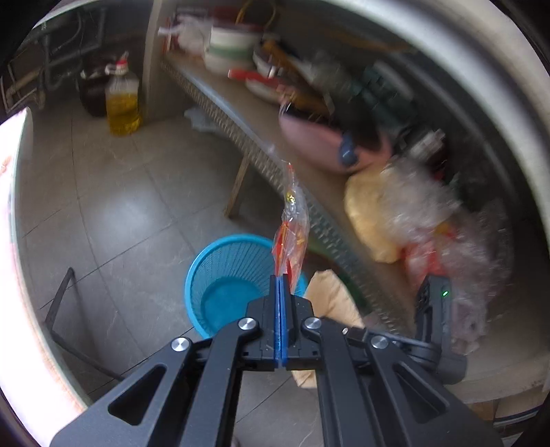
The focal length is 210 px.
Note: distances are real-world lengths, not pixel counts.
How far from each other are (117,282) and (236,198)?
0.430 m

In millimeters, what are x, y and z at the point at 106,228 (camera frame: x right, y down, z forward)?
(-533, -10, 508)

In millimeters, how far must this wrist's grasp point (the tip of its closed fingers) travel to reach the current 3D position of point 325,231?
256

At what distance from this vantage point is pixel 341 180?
0.411m

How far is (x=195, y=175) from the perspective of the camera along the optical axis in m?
0.723

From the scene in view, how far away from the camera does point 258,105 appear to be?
1.464 feet

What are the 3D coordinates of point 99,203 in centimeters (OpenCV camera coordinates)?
(-59.6, -9.6, 52.7)

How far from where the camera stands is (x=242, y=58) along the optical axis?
16.88 inches

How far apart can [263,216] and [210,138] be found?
44.1 cm

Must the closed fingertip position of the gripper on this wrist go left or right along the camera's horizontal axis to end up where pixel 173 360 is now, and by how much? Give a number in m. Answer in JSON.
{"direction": "left", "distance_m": 0.034}

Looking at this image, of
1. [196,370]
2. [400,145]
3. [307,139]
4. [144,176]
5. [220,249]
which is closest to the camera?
[196,370]

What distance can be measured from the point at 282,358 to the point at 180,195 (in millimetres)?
701

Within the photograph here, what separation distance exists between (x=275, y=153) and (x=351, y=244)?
0.713ft

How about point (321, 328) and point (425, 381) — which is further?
point (321, 328)

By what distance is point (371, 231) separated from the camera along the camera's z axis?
34.9cm

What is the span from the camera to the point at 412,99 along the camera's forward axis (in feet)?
1.288

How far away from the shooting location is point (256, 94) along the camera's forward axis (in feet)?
1.519

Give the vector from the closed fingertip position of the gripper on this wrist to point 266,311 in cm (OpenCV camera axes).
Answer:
(-0.4, 0.1, -4.1)

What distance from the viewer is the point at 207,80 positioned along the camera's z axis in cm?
44.3

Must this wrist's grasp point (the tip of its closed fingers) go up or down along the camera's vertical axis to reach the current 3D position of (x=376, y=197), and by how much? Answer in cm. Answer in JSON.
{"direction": "up", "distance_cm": 9.6}

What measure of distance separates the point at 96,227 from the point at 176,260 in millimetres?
306

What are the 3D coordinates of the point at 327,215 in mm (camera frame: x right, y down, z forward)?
(88, -28, 357)

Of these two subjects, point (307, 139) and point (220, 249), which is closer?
point (307, 139)

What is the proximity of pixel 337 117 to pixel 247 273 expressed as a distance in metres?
0.427

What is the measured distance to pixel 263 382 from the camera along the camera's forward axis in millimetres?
497

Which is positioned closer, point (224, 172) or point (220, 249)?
point (220, 249)

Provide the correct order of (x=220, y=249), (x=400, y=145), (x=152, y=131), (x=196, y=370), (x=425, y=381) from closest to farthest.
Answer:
1. (x=425, y=381)
2. (x=196, y=370)
3. (x=220, y=249)
4. (x=400, y=145)
5. (x=152, y=131)
